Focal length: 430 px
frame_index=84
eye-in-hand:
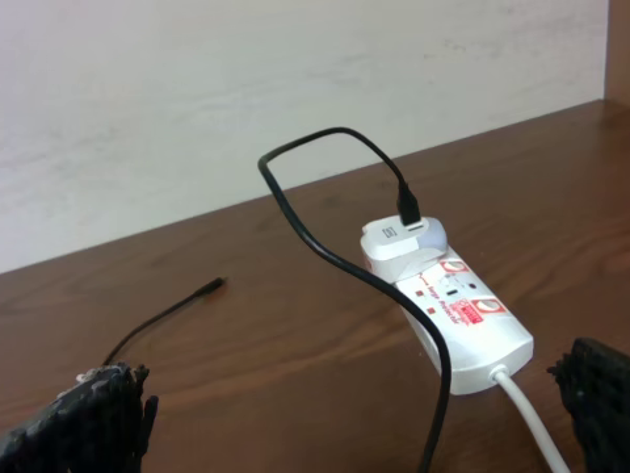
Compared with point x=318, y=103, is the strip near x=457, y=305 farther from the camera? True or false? false
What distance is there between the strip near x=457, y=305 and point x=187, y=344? roughly 235 millimeters
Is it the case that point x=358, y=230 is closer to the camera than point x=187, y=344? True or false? false
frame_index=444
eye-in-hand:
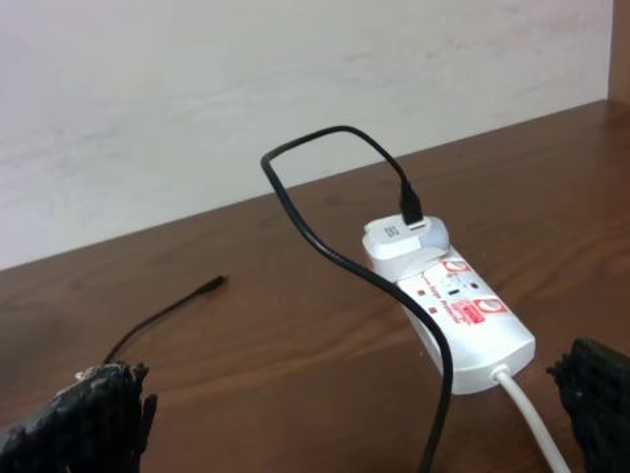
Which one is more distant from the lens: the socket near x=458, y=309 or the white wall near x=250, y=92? the white wall
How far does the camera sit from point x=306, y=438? roughly 275 millimeters
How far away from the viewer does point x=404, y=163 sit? roughly 599 millimeters
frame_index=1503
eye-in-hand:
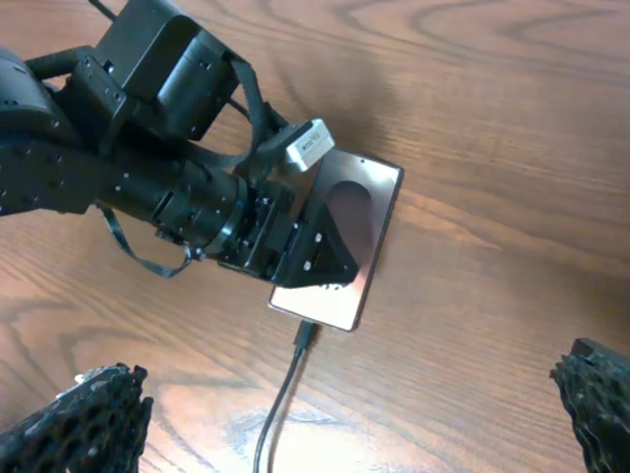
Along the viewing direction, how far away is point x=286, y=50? roughly 514 millimeters
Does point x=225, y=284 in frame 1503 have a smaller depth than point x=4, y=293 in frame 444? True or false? true
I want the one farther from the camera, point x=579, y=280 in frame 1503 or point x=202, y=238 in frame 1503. point x=579, y=280 in frame 1503
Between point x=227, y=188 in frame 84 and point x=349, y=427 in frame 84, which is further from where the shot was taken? point x=227, y=188 in frame 84
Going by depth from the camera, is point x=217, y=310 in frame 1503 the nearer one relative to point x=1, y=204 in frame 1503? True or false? false
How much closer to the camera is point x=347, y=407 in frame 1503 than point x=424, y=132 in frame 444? 266 millimeters
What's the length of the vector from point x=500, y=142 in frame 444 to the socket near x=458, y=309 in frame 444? roughly 374 millimeters
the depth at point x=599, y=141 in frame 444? roughly 517 millimeters
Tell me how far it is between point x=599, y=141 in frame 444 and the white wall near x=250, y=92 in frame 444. roughly 450 millimeters
